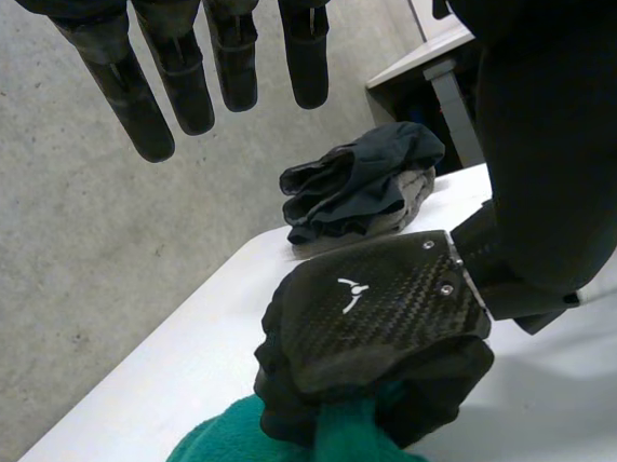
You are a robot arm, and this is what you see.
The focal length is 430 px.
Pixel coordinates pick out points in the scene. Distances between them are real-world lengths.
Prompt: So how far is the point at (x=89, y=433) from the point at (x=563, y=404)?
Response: 52.3 cm

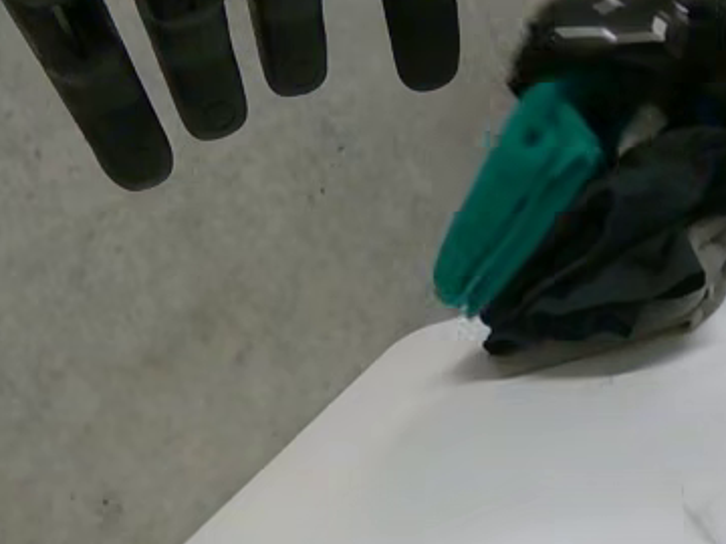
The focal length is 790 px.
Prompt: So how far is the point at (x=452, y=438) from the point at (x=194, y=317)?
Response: 31.4 cm

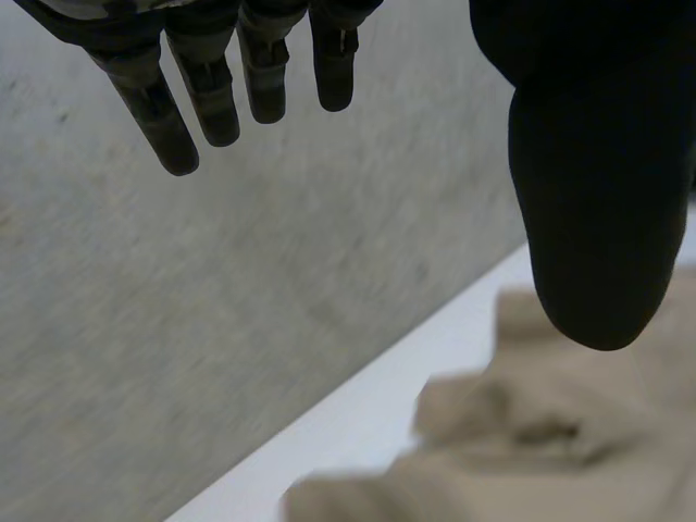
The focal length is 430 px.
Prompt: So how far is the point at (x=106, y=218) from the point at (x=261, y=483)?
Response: 37.5 cm

